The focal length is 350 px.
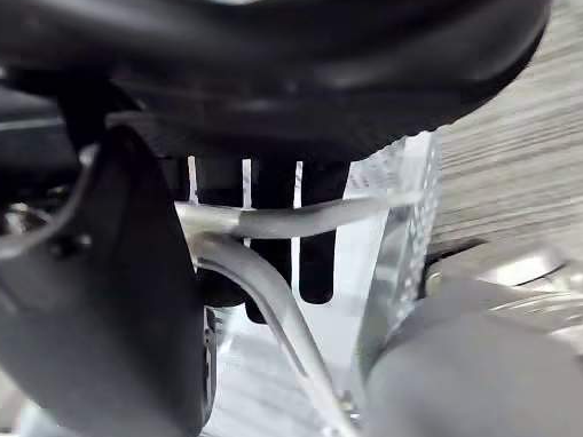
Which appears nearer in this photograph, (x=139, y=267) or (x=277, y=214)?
(x=139, y=267)

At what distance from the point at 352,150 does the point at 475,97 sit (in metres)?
0.024

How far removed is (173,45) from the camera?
4.3cm

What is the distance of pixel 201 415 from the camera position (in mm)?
77

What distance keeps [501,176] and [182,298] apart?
67.9 cm

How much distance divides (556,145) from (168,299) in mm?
709

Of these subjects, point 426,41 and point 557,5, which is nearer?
point 426,41

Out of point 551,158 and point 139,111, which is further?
point 551,158

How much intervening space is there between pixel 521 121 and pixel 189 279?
2.286 ft

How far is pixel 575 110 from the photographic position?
0.567 m

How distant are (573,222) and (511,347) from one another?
0.534 metres

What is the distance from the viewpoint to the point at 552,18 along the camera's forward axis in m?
0.570

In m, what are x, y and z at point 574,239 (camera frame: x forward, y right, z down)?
(0.578, 0.466, 0.035)

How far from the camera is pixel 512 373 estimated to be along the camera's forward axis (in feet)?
0.553

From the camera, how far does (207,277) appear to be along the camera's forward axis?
0.086m

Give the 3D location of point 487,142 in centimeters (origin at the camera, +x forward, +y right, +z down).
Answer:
(61.9, 34.8, -13.6)

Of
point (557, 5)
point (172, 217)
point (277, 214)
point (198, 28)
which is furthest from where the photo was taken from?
point (557, 5)

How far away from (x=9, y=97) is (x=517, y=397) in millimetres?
205

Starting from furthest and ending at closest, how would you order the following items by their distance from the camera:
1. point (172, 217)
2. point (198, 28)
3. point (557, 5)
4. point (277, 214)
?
point (557, 5) → point (277, 214) → point (172, 217) → point (198, 28)

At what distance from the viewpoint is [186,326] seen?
66mm

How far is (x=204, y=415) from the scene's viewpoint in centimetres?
8.0

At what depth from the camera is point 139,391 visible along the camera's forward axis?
59mm

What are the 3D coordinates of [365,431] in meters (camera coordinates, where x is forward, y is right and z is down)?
(0.184, 0.039, 0.112)
